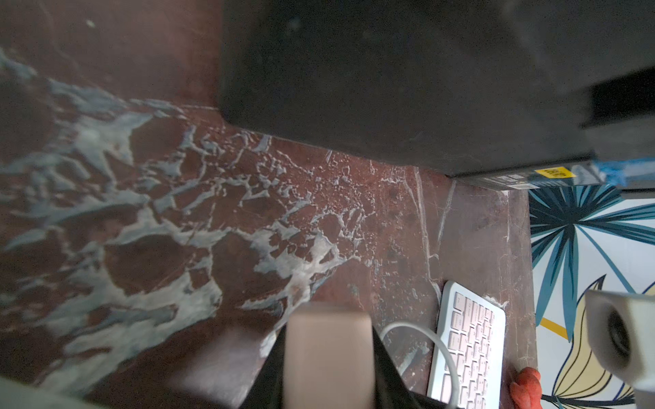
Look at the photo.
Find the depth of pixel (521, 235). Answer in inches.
14.3in
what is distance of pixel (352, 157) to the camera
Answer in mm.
154mm
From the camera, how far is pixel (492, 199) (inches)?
11.7in
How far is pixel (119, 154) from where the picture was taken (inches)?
3.3in
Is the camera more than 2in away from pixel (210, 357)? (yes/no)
Yes
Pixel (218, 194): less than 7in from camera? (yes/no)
Yes
